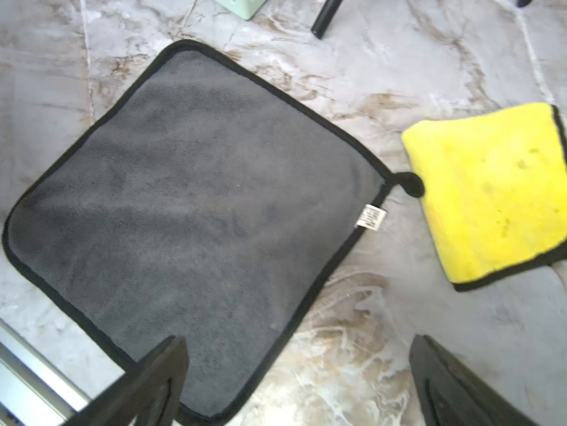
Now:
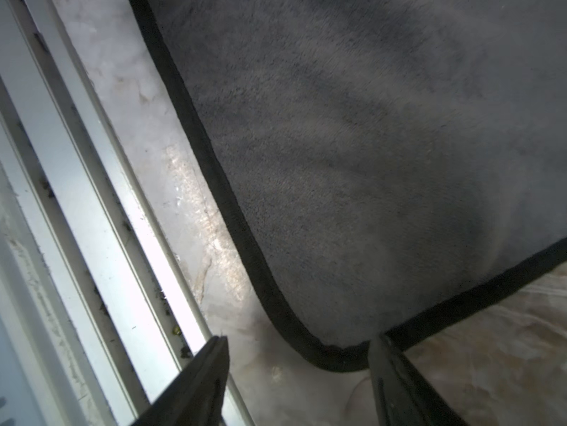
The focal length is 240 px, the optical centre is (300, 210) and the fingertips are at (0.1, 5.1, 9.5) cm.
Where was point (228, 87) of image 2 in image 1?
[109, 303]
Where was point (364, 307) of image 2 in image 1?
[230, 379]
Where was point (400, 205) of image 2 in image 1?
[227, 312]
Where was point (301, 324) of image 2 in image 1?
[195, 412]
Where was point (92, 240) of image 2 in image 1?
out of view
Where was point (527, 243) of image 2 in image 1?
[297, 294]
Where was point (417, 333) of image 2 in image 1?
[261, 375]
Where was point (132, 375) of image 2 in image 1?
out of view
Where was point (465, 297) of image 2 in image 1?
[278, 340]
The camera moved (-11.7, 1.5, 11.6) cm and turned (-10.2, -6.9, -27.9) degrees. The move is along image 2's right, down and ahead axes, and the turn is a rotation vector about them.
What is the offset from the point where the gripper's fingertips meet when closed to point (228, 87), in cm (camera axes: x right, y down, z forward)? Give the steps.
Same point in image 1: (109, 303)
Lens distortion: small, but non-square pixels can throw off triangulation
Depth ≈ 12.9 cm
Right of the camera ≈ -3.9 cm
Down from the camera ≈ -6.2 cm
From the fingertips = (right, down, depth) - fingertips = (-3.9, -6.2, 12.9) - (0.1, 5.1, 9.5) = (-4.0, -11.3, 3.4) cm
If I closed now, would that point be between the fingertips? no
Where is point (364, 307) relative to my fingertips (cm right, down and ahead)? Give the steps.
Same point in image 1: (230, 379)
Lens distortion: small
Without the rotation = (230, 379) rotated by (10.2, 6.9, 27.9) degrees = (212, 280)
Parallax in x = 212 - 364 = -152 px
Pixels from centre = 212 - 300 = -88 px
Depth = (focal length · move right - pixels from centre · move ahead) / parallax = (240 · (-11.7) - (-88) · 11.6) / (-152) = (-2808 - (-1020.8)) / (-152) = -1787.2 / (-152) = 11.8 cm
Right of the camera ≈ 3.2 cm
Down from the camera ≈ 4.4 cm
From the fingertips = (right, down, depth) - fingertips = (3.2, 4.4, 11.8) - (0.1, 5.1, 9.5) = (3.1, -0.7, 2.3) cm
If I closed now, would that point be between the fingertips? no
